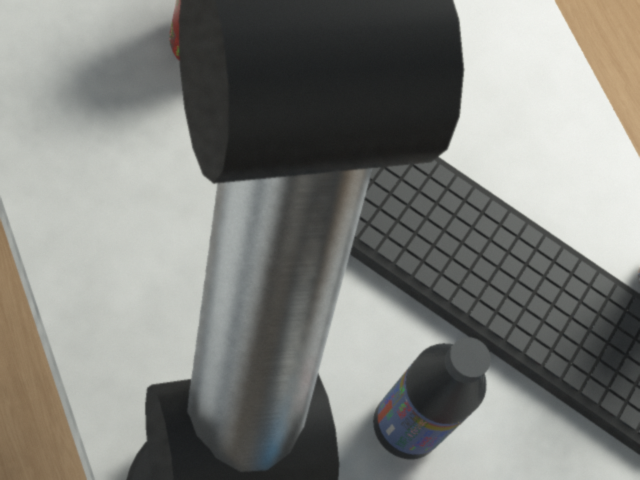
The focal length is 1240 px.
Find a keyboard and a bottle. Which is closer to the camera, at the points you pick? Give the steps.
Keyboard: pixel (508, 288), depth: about 107.3 cm
Bottle: pixel (432, 398), depth: about 90.0 cm
Compare the depths: 90.0 < 107.3
Answer: bottle
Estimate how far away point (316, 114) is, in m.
0.52
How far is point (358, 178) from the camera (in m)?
0.58
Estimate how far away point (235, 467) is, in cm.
75.8
